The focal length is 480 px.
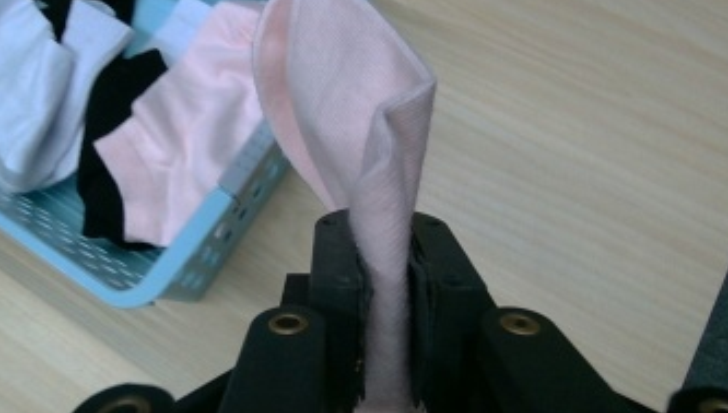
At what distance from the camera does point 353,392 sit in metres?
0.079

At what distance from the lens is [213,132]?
276 millimetres

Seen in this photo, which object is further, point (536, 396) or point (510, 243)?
point (510, 243)

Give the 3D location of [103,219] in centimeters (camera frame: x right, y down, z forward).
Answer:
(-14.6, 0.7, 25.7)

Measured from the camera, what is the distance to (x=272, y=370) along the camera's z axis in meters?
0.060

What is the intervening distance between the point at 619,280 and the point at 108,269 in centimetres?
27.1

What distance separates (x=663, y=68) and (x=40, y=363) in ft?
1.372

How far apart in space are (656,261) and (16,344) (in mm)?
373

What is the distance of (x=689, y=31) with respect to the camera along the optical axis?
0.318 meters

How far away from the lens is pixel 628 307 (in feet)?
0.876

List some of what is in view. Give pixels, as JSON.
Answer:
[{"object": "pink sock", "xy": [355, 145]}]

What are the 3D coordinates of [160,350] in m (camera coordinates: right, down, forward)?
(-0.117, 0.083, 0.263)

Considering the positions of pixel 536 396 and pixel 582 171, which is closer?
pixel 536 396

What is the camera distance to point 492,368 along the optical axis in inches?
2.62

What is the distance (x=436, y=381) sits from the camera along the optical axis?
0.260 ft

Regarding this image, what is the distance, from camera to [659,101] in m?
0.303

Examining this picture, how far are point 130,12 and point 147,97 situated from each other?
0.330 ft

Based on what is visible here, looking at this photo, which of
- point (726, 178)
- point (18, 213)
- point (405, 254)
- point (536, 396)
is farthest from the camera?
point (726, 178)
